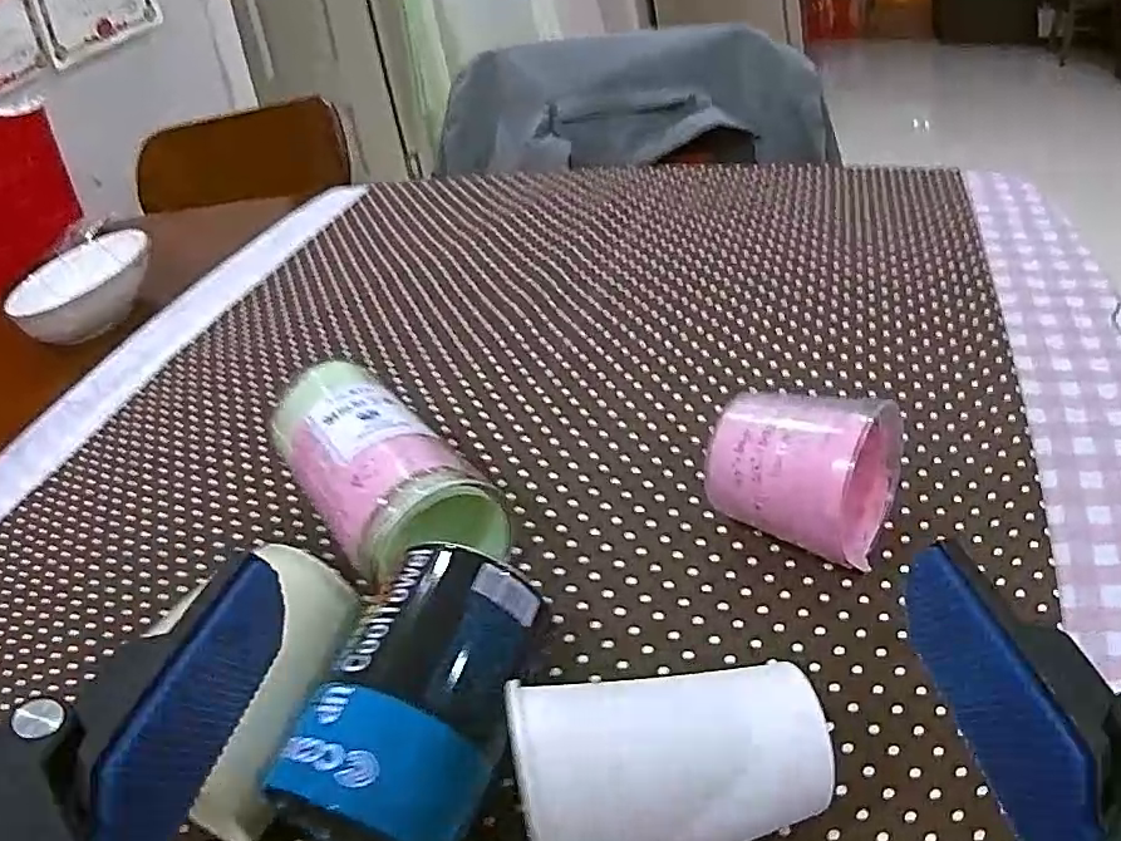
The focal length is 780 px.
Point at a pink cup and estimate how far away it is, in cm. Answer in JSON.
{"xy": [806, 471], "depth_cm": 27.9}
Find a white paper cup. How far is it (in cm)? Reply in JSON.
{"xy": [674, 772], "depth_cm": 18.3}
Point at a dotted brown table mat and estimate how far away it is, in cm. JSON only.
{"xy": [655, 314], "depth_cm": 49.7}
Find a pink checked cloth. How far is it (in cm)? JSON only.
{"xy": [1120, 439], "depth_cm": 32.1}
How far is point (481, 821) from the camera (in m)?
0.227
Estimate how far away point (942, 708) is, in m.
0.232
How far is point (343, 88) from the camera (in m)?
2.343
